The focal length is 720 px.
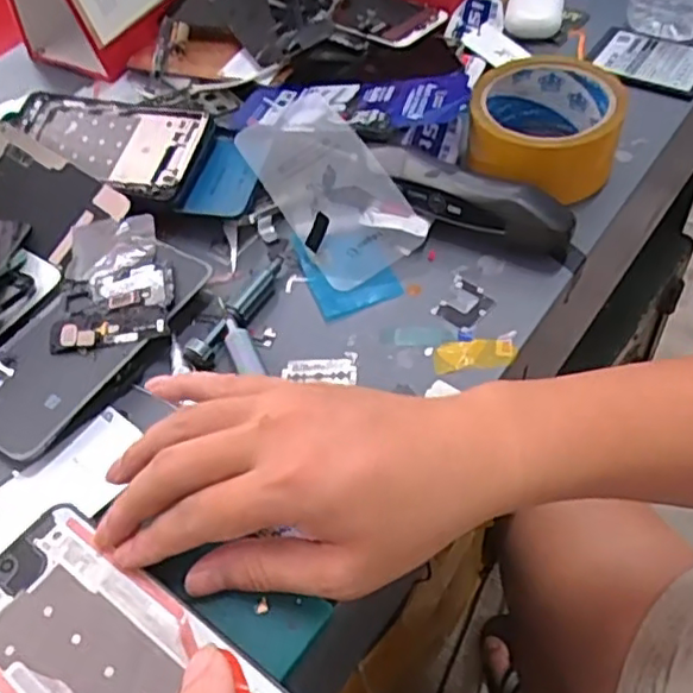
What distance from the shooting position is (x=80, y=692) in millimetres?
292

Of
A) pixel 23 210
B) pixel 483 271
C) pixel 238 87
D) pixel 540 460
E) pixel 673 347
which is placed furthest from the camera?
pixel 673 347

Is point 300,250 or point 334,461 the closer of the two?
point 334,461

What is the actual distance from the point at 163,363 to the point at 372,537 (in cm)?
18.9

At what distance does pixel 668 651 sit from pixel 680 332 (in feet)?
2.884

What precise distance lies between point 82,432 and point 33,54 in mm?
418

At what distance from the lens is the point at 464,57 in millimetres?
575

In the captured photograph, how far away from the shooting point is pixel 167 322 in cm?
41.4

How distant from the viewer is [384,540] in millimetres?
287

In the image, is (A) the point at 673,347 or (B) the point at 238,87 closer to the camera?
(B) the point at 238,87

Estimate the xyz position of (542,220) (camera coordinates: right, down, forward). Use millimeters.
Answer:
(114, -73, 423)

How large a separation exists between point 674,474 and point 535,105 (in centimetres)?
28.9

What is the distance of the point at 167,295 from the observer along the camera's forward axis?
0.424 meters

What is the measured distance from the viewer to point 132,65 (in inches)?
23.69

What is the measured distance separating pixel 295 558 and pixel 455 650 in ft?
2.544

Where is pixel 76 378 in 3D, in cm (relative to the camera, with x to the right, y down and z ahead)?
(-15.1, 1.8, 40.1)

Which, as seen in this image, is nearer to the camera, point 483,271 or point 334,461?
point 334,461

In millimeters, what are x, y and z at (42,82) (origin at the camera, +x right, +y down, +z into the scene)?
(-276, -239, 651)

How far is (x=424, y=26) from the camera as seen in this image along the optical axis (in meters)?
0.573

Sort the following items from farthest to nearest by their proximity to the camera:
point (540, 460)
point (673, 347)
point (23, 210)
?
point (673, 347), point (23, 210), point (540, 460)

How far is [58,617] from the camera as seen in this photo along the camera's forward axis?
313 mm

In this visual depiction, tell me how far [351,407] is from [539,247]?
19.8cm

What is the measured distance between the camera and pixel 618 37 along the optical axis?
57.0 cm
